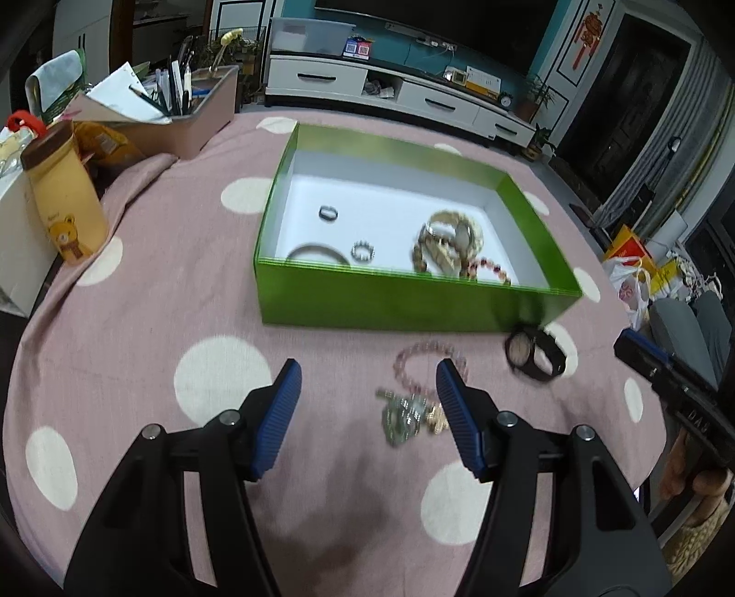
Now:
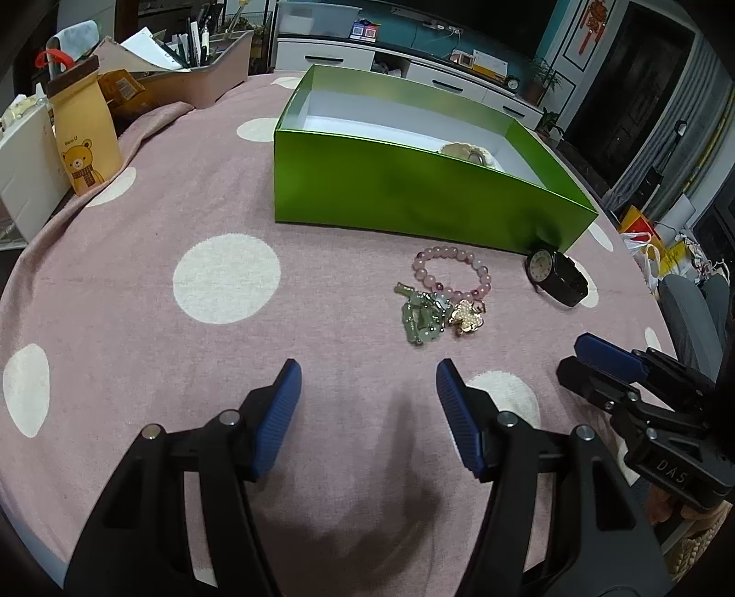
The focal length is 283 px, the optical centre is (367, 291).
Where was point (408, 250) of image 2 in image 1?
[389, 350]
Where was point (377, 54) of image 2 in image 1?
[370, 72]
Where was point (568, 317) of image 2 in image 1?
[544, 392]
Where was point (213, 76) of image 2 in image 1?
[196, 125]
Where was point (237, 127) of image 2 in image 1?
[221, 192]
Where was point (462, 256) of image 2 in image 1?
[442, 349]
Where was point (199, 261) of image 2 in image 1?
[195, 368]
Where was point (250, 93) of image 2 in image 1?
[235, 141]
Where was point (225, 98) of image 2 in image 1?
[210, 147]
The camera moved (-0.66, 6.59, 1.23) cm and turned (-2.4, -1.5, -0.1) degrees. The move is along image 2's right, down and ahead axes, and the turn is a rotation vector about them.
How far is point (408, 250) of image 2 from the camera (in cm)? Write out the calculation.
Match in image 1: (389, 350)
Lens distortion: small
With the camera's turn undone = (389, 350) rotated by (2.4, 1.5, 0.1) degrees = (396, 338)
Disparity in y = 338 - 250 = 88 px
Pixels from centre = 338 - 291 = 47 px
Depth = (focal length × move down - pixels from centre × move ahead) / disparity = (283 × 6.59 - 47 × 1.23) / 88 = (1864.97 - 57.81) / 88 = 1807.16 / 88 = 20.5 cm
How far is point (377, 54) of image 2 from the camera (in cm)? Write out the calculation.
Match in image 1: (370, 72)
Lens distortion: too large to triangulate
Depth ≈ 134.1 cm
